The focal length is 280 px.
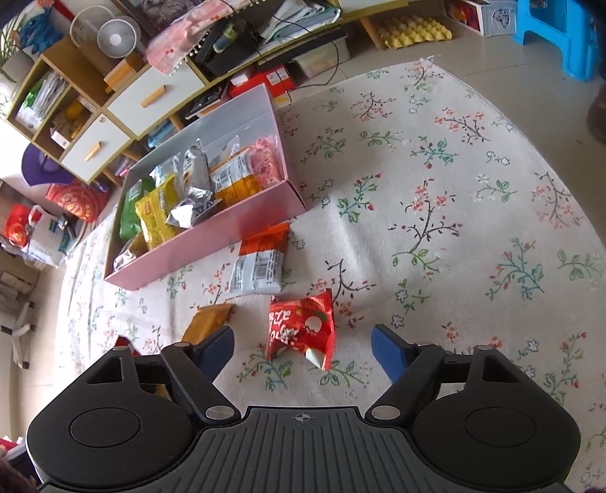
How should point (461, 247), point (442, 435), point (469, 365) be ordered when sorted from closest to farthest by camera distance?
point (442, 435) → point (469, 365) → point (461, 247)

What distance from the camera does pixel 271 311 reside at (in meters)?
0.187

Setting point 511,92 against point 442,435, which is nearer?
point 442,435

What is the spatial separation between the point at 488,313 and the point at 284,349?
0.461ft

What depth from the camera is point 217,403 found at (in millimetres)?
61

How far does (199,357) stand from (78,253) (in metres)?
0.523

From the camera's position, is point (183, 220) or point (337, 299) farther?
point (183, 220)

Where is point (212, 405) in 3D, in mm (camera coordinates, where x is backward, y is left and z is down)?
(-59, 22, 34)

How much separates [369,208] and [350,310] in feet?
0.269

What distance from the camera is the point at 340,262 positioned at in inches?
8.24

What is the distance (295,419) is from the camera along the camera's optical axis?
0.055 m

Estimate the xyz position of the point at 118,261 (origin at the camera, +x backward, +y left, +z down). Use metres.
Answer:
(-0.257, 0.199, -0.001)

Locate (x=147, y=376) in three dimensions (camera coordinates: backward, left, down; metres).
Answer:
(-0.078, 0.052, 0.038)

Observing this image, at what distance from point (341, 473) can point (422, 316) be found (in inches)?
5.81

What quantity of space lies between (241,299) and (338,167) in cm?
14.4

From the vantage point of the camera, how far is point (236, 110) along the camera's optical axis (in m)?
0.317

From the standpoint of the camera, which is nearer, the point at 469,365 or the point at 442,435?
the point at 442,435

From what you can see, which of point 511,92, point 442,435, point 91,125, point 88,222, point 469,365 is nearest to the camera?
point 442,435

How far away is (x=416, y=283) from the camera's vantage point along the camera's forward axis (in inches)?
7.08

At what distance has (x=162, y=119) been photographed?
86.1 centimetres

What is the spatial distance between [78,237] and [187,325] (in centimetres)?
154.0

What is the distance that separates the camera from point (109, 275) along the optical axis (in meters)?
0.270

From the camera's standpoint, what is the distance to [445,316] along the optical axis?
0.163m
